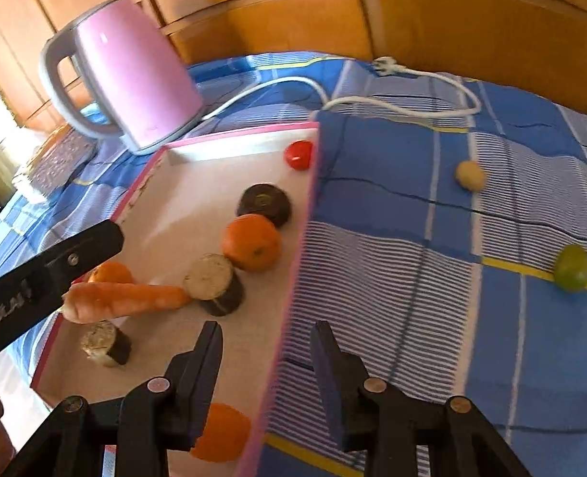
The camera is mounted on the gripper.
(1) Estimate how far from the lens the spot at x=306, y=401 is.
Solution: It's 143mm away.
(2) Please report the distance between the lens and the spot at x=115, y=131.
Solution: I'd say 342mm.
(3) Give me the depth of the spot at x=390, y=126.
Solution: Looks like 273mm.
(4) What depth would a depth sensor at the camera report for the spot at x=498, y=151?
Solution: 228mm from the camera.
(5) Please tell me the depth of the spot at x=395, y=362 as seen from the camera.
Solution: 147mm or so.
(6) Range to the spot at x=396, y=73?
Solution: Approximately 367mm.
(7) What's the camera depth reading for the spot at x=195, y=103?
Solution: The depth is 385mm.
